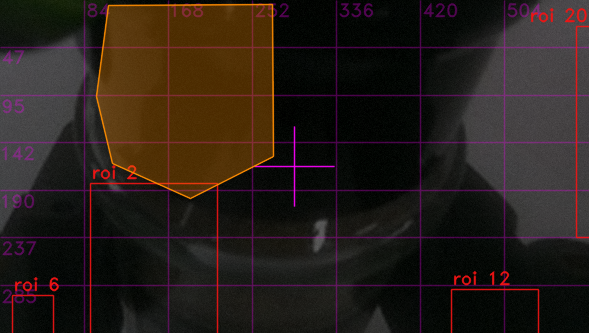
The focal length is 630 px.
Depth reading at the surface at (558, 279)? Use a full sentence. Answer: Seen from the camera, the surface at (558, 279) lies at a depth of 70mm.
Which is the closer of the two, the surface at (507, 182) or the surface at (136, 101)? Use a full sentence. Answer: In the comparison between the surface at (507, 182) and the surface at (136, 101), the closer to the camera is the surface at (136, 101).
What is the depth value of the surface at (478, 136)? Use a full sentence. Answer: The range from the camera to the surface at (478, 136) is 192mm.
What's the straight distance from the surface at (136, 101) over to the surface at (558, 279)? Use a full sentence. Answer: The direct distance between the surface at (136, 101) and the surface at (558, 279) works out to 47mm.
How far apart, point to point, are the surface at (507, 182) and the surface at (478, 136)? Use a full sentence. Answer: A string stretched from the surface at (507, 182) to the surface at (478, 136) would measure 18mm.
